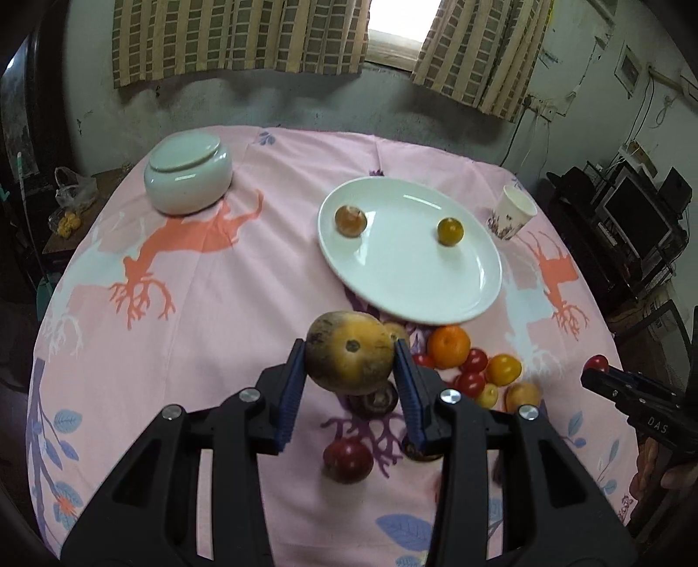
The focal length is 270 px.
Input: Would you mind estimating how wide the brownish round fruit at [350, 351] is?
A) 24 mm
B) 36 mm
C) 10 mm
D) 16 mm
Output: B
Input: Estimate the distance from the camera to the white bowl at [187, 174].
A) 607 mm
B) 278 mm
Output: B
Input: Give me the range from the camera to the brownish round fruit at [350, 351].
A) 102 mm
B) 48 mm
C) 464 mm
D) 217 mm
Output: A
